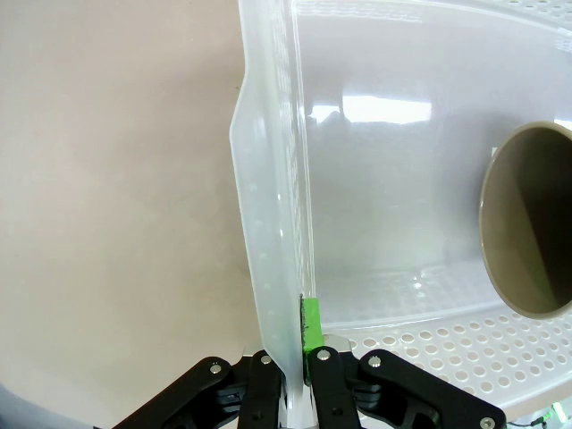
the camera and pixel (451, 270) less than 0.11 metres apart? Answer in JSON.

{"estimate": false}

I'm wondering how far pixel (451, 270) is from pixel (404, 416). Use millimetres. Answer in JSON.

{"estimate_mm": 127}

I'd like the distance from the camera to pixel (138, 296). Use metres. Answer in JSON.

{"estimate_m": 0.192}

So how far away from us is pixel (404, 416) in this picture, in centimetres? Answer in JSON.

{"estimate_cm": 8.1}

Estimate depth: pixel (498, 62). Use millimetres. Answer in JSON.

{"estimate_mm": 136}

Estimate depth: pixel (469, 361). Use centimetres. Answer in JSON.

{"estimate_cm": 15.7}

